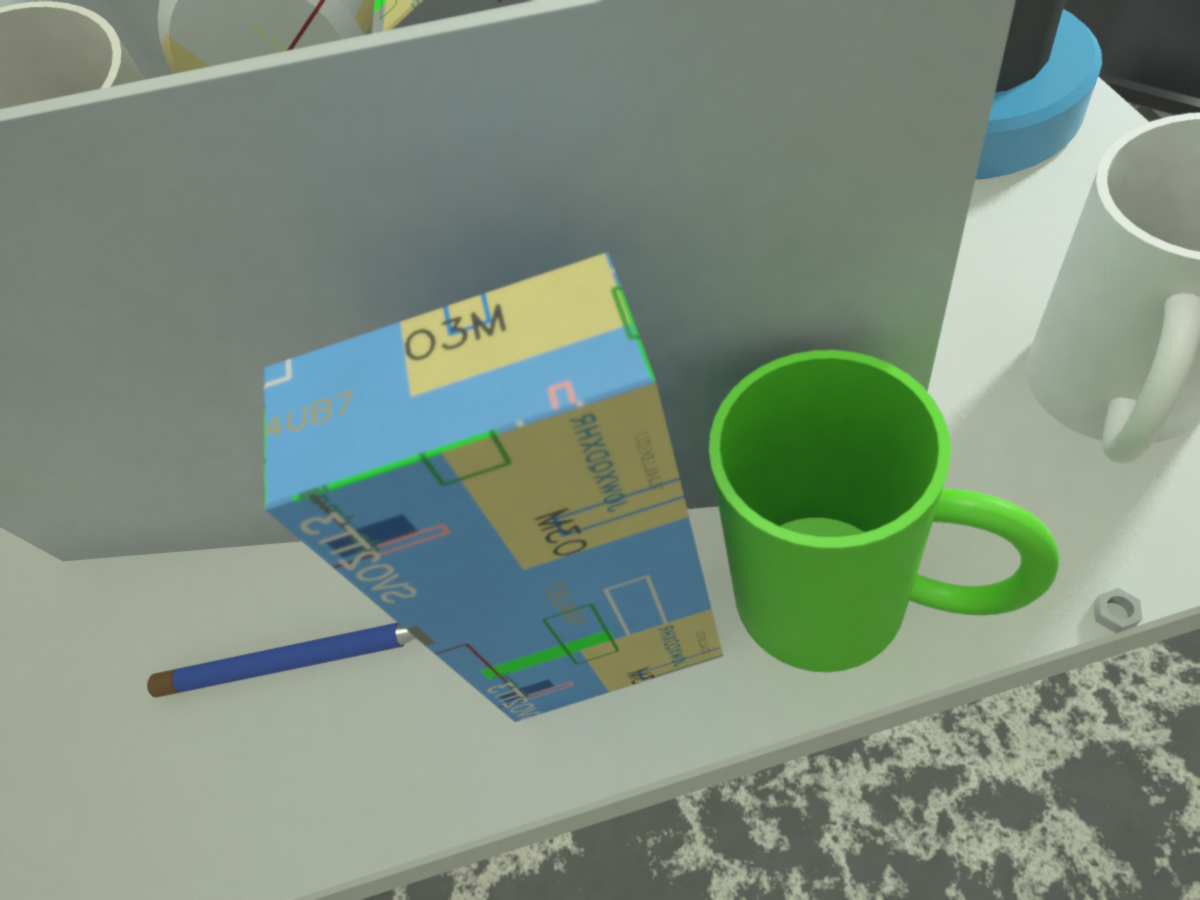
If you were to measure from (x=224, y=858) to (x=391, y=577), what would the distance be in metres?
0.188

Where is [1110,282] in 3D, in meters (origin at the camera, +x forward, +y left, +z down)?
(0.270, -0.170, -0.056)

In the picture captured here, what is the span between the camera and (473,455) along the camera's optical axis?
168 millimetres

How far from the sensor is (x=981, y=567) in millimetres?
308

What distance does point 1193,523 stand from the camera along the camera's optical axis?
0.987ft

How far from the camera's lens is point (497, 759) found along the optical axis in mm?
307

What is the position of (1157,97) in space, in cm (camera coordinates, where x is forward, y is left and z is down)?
(103.7, -71.3, -45.1)

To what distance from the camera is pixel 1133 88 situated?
1.050 meters

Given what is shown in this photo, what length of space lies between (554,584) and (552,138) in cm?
11.6

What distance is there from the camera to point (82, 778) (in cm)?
33.8

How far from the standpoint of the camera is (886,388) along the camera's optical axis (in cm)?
24.0

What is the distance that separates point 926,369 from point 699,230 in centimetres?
9.9

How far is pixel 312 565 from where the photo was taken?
0.371 meters

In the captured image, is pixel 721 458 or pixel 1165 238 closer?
pixel 721 458

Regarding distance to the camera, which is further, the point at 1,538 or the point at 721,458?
the point at 1,538

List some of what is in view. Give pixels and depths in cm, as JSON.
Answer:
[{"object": "mug", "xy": [1129, 298], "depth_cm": 26.8}]

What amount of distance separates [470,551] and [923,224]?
14.4cm

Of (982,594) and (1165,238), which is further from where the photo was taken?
(1165,238)
